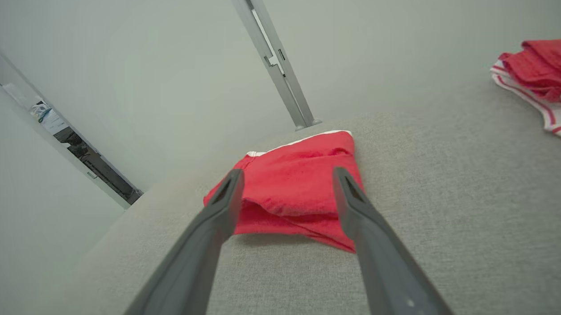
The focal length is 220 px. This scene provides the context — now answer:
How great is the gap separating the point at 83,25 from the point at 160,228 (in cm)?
84.1

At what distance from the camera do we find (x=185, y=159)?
3.398 feet

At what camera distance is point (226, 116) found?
0.857 metres

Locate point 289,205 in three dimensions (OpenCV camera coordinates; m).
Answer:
(0.008, 0.044, 0.203)

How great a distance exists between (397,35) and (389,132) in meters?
0.450

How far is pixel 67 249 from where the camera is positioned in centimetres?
77.7

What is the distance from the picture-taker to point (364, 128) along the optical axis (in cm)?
34.8

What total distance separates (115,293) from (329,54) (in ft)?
2.402

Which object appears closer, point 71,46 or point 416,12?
point 416,12

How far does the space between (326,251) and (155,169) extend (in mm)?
1132

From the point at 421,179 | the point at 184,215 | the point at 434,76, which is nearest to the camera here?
the point at 421,179

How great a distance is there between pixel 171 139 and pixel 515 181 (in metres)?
1.056

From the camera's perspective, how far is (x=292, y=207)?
0.202 meters

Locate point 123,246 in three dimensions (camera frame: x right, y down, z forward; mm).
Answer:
(-303, 173, 418)

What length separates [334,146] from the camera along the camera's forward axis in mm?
266

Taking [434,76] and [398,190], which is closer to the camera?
[398,190]

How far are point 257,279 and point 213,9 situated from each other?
2.399ft

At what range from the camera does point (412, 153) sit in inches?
10.02

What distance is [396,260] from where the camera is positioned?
0.064m

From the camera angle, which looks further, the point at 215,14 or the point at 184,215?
the point at 215,14

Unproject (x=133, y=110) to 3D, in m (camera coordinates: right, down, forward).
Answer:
(-0.623, -0.200, 0.920)

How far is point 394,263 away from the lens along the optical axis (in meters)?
0.063

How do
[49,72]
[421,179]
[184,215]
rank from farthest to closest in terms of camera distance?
[49,72]
[184,215]
[421,179]
